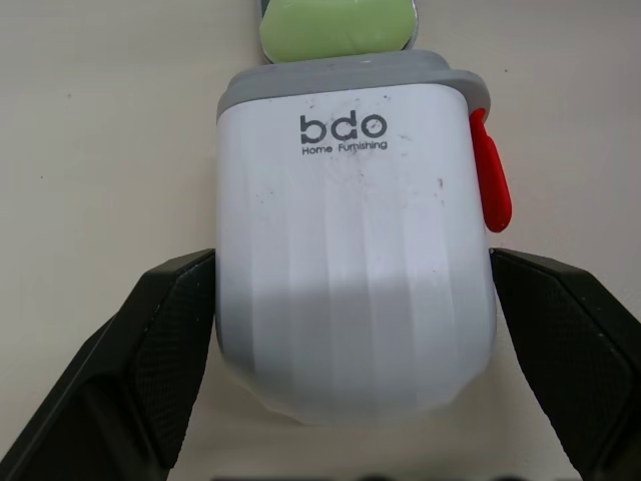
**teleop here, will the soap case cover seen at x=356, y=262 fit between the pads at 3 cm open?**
No.

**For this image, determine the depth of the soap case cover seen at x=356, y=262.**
About 7.8 cm.

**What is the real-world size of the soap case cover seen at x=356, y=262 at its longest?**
About 8.1 cm.

